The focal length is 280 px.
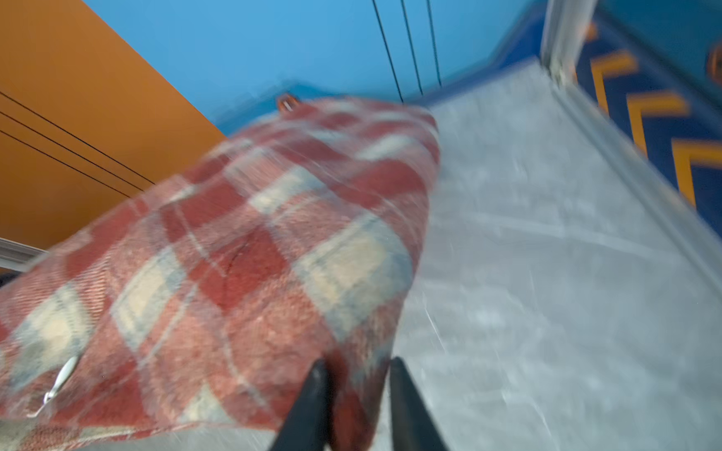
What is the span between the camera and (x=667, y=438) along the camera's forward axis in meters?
0.263

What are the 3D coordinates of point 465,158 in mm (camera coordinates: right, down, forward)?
(166, -100, 442)

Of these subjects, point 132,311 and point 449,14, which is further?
point 449,14

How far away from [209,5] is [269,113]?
0.166 m

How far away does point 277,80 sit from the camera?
0.444 m

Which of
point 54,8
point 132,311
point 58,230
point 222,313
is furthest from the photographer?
point 58,230

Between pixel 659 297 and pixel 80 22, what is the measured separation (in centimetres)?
73.3

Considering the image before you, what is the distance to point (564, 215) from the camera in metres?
0.360

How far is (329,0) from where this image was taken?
36.4cm

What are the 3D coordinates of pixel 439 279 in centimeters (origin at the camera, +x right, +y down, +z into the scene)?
(10.7, 6.8, 38.6)

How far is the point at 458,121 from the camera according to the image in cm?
47.5

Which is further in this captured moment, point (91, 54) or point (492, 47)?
point (492, 47)

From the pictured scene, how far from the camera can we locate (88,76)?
1.264ft

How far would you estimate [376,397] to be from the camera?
9.2cm

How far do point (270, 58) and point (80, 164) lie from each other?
1.351 feet

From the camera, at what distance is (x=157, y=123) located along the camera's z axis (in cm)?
46.5

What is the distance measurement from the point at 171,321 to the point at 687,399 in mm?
431

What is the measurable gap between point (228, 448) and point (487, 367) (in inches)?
14.44

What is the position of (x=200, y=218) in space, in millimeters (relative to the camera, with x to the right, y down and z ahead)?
(-111, -5, 191)

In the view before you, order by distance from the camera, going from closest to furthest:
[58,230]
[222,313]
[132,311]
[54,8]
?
[222,313]
[132,311]
[54,8]
[58,230]

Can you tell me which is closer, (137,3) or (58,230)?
(137,3)

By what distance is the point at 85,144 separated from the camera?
0.471 m

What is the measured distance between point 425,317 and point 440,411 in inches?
3.82
